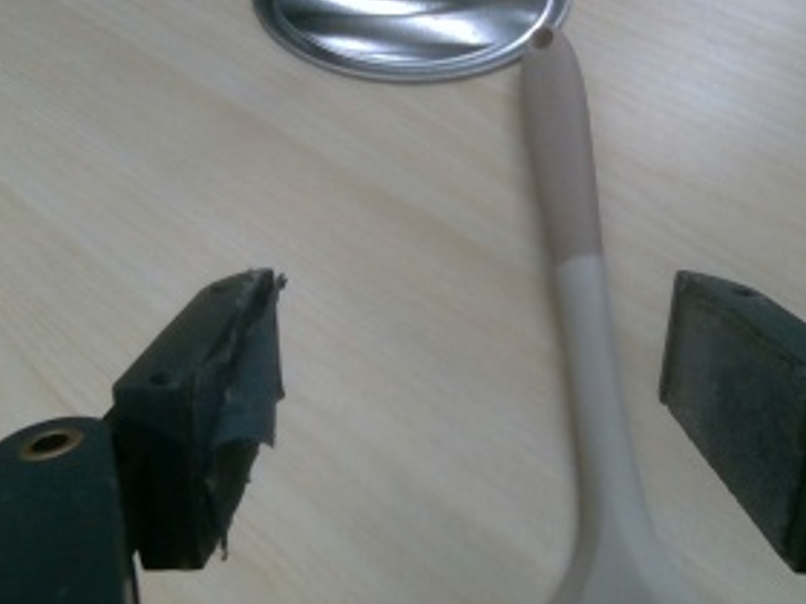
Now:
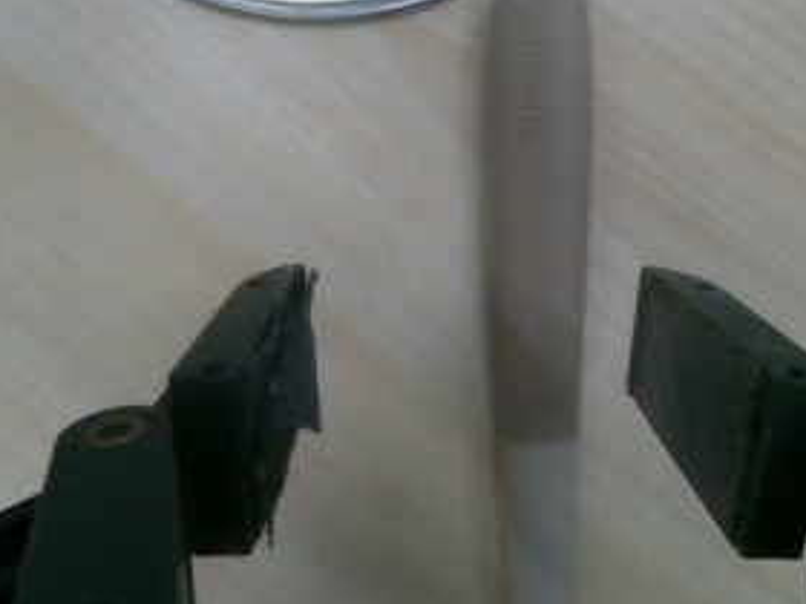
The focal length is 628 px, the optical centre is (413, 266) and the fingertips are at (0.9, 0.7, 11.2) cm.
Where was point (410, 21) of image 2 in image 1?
[475, 81]
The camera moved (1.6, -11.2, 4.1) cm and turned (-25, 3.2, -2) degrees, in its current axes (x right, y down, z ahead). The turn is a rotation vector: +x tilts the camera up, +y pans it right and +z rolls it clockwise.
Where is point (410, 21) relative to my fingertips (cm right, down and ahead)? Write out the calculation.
Match in image 1: (475, 81)
Lens distortion: small
Corrected for the turn = (475, 81) rotated by (25, -3.2, 2) degrees = (465, -283)
Shift in y = -283 − 21 = -304 px
Pixels from centre = -283 − 266 = -549 px
Depth = (focal length × move down − pixels from centre × move ahead) ÷ shift = (628 × (-11.2) − (-549) × 4.1) ÷ (-304) = (-7033.6 − (-2250.9)) ÷ (-304) = -4782.7 ÷ (-304) = 15.7 cm
Right of the camera = (x − centre x) × depth ÷ focal length = (410 − 413) × 15.7 ÷ 628 = -0.1 cm
Down from the camera = (y − centre y) × depth ÷ focal length = (21 − 266) × 15.7 ÷ 628 = -6.1 cm
From the fingertips = (right, down, depth) − fingertips = (-0.1, -6.1, 15.7) − (0.9, 0.7, 11.2) = (-1.0, -6.8, 4.5) cm
Between the fingers? no
